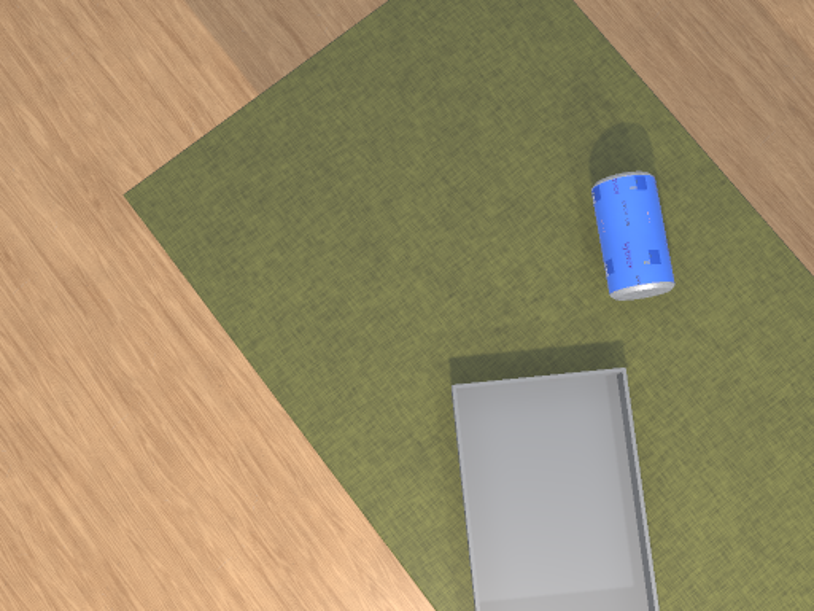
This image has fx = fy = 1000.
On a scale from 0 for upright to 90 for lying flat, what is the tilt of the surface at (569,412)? 90 degrees.
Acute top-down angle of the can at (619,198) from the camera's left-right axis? 82 degrees.
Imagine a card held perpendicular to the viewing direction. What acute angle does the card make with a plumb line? 80 degrees.
